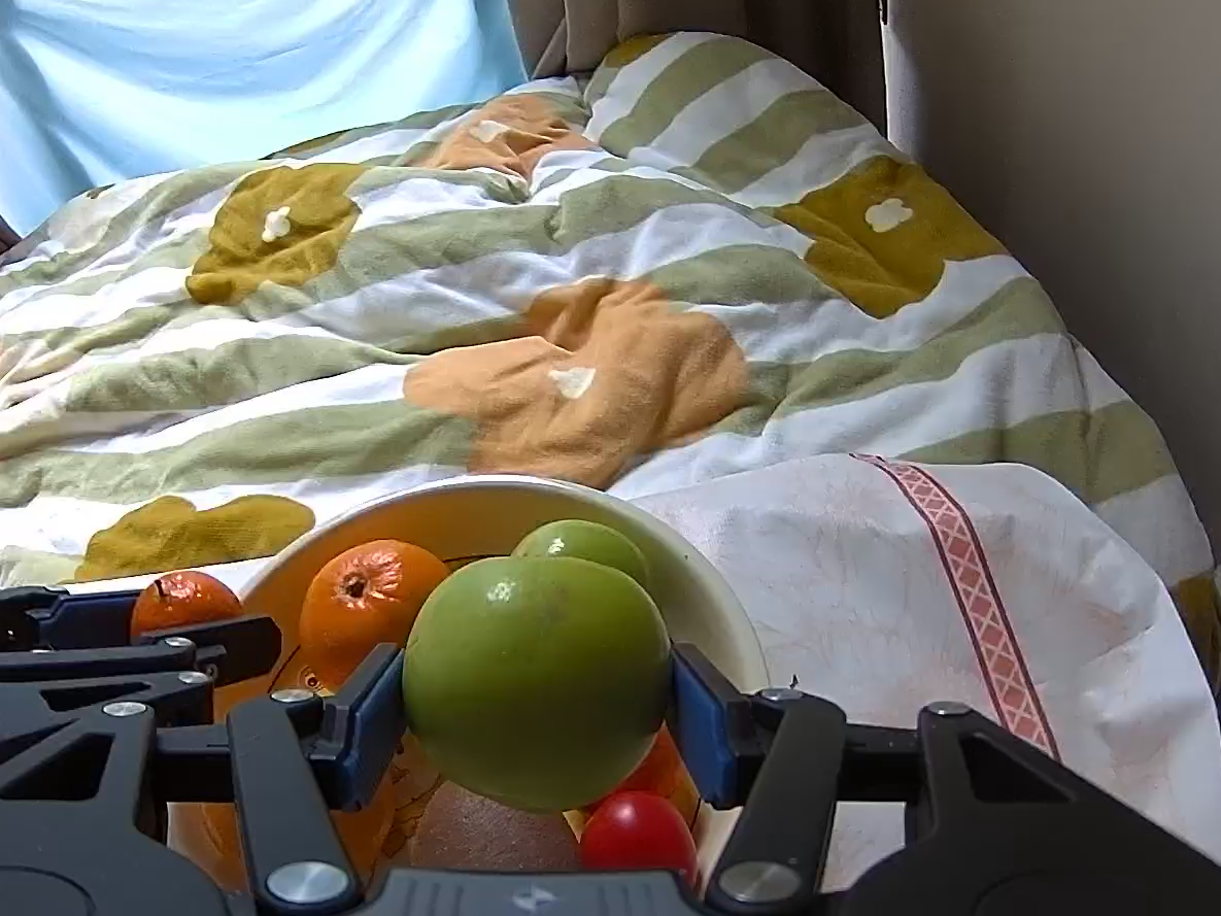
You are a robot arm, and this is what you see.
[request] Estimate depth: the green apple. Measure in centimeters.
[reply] 11.6 cm
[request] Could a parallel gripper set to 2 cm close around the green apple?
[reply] No
